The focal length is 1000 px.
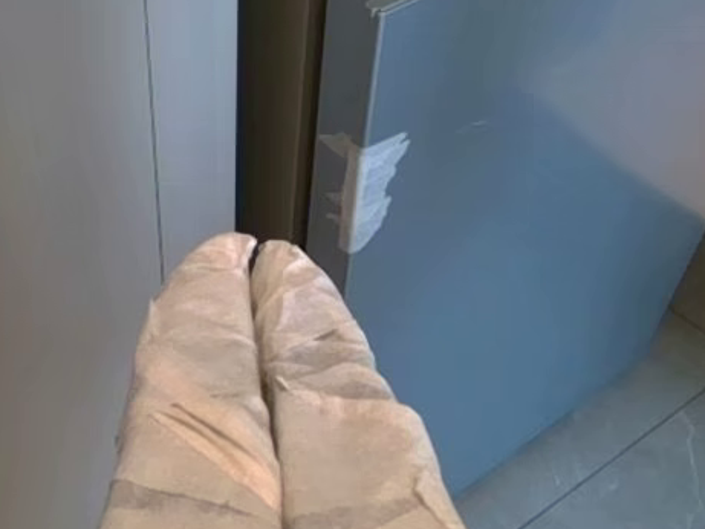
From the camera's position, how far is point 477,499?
1273 millimetres

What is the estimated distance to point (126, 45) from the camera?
579 millimetres

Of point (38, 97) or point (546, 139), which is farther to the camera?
point (546, 139)

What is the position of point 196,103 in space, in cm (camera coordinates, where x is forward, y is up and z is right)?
(65.2, 10.5, -10.4)

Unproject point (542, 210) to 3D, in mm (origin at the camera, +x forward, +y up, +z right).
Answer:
(907, 46, 152)

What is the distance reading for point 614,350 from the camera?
1303 mm

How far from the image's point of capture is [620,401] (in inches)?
55.69

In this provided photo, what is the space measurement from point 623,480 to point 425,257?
64.7 centimetres

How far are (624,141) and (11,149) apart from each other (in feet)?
1.869

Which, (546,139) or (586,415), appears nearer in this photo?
(546,139)

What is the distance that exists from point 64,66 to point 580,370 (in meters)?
0.865

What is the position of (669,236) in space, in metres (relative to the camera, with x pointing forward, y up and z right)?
(1.186, 0.030, 0.332)

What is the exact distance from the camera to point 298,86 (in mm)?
677

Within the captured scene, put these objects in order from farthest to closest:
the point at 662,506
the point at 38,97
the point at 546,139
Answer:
the point at 662,506
the point at 546,139
the point at 38,97

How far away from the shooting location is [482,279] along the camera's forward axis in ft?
2.972

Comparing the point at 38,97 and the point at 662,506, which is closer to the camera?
the point at 38,97

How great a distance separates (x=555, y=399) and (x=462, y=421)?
221mm

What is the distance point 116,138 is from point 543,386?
720 millimetres

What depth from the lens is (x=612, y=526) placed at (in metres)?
1.279

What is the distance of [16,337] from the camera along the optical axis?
0.652 metres

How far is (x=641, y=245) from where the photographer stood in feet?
3.743

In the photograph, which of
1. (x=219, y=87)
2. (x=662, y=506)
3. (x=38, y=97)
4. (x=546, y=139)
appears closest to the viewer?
(x=38, y=97)

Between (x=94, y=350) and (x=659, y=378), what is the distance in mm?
937
